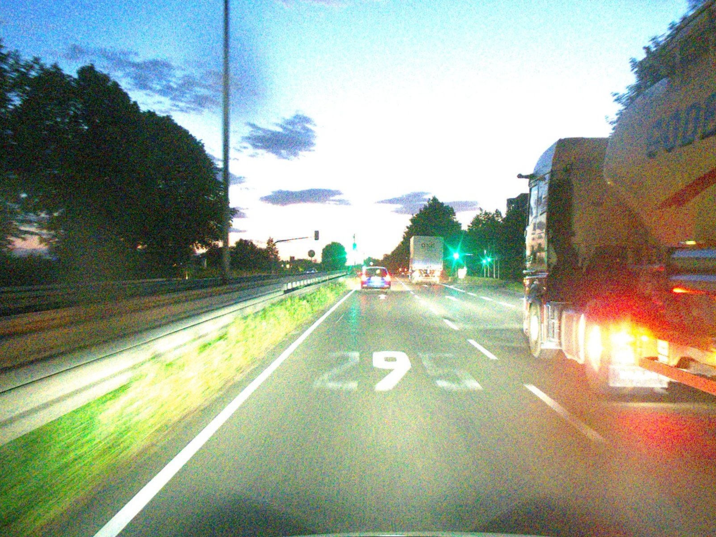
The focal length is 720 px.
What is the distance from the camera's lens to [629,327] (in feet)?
25.7

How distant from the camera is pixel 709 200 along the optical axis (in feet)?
20.1

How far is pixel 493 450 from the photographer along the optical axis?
6055mm

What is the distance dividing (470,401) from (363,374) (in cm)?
237

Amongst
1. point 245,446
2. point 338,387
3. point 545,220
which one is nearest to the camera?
point 245,446

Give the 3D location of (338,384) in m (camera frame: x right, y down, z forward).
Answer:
(-0.25, 1.44, 9.43)

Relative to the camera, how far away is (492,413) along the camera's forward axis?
25.1 ft

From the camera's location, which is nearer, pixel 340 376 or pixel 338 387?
pixel 338 387

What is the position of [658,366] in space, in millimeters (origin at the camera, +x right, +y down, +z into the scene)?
(3212, 996, 7599)

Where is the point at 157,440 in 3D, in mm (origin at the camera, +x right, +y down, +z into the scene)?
(-1730, 1412, 6331)

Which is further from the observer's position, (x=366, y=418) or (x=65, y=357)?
(x=366, y=418)

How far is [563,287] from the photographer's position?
11377 mm

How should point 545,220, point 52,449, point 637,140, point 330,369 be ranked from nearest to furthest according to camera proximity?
1. point 52,449
2. point 637,140
3. point 330,369
4. point 545,220

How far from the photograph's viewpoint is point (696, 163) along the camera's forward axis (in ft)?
20.2

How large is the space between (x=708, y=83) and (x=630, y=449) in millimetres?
3115

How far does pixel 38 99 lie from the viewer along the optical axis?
37.3 metres

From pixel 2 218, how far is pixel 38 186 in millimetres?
3132

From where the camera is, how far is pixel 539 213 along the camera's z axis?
12995mm

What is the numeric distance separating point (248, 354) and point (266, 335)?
8.36 feet

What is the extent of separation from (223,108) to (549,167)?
29.3ft

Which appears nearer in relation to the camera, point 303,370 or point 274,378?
point 274,378

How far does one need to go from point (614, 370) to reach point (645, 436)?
1822 mm

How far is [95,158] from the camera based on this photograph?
44105 mm
